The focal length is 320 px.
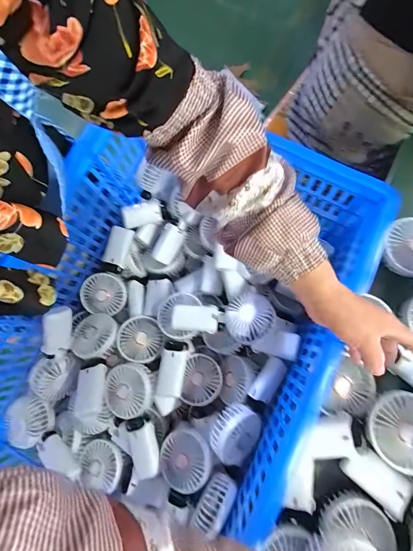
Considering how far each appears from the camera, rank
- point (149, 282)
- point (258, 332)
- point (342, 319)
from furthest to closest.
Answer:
point (149, 282) → point (258, 332) → point (342, 319)

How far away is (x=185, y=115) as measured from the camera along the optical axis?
0.893 ft

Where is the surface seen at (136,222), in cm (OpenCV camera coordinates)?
(-13.8, -11.3, 66.3)

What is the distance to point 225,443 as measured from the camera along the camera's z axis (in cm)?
52.9

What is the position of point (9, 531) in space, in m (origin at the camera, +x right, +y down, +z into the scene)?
(-0.099, 0.129, 0.183)

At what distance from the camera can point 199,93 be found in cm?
26.9

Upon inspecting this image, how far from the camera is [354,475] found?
0.41 meters

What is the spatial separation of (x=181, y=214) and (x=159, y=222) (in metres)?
0.06

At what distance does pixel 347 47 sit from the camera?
19.72 inches

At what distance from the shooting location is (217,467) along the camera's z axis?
0.57 meters

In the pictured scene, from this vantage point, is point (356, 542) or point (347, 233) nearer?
point (356, 542)

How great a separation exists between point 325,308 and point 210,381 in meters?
0.34

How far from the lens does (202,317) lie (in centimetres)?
58.2

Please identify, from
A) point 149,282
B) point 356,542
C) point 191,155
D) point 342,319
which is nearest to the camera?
point 191,155

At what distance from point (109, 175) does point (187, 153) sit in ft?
1.08

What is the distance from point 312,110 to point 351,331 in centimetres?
47.6

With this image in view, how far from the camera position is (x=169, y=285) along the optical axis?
27.10 inches

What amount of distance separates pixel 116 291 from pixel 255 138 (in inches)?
18.68

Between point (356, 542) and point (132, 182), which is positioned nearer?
point (356, 542)

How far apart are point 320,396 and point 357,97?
48.4 cm

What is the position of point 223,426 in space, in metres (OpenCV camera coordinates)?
(0.031, 0.238, 0.532)

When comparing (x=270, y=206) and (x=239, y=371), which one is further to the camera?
(x=239, y=371)

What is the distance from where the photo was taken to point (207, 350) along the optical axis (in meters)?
0.64
